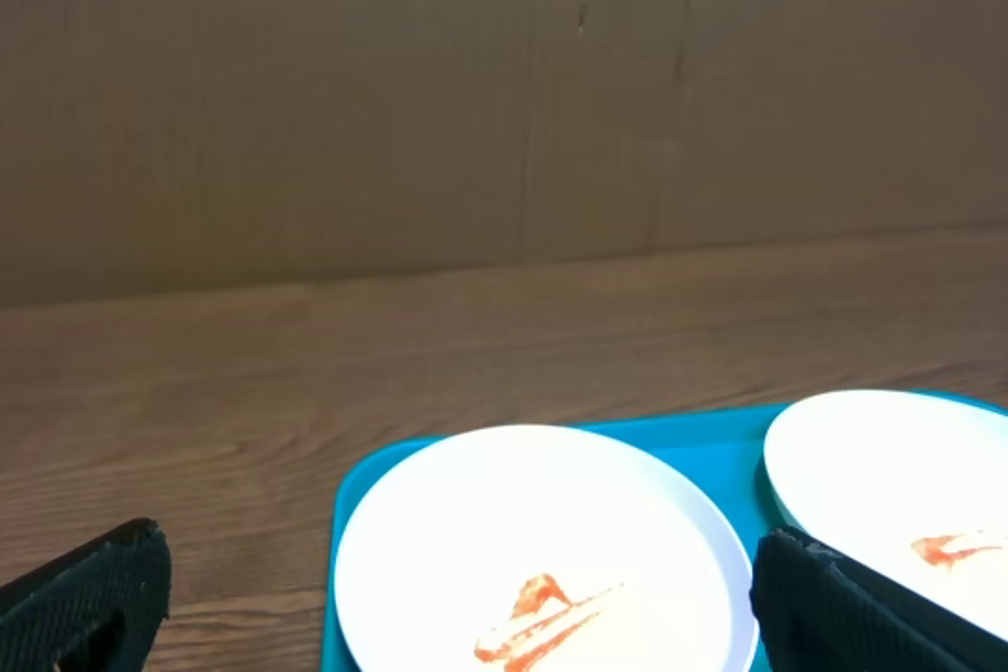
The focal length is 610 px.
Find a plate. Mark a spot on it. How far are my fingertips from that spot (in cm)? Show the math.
Where the fingertips would meet: pixel (454, 552), depth ~ 9.5 cm
Plate: pixel (540, 557), depth ~ 29.8 cm
Ahead = object depth - fingertip depth = 29.8 - 9.5 = 20.3 cm
Right of the fingertips ~ 4.0 cm
Down from the fingertips ~ 7.4 cm
Distance = sqrt(ahead**2 + right**2 + down**2) = sqrt(20.3**2 + 4.0**2 + 7.4**2) = 22.0 cm
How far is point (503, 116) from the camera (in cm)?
55.6
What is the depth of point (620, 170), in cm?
60.0
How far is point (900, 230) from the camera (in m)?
0.688
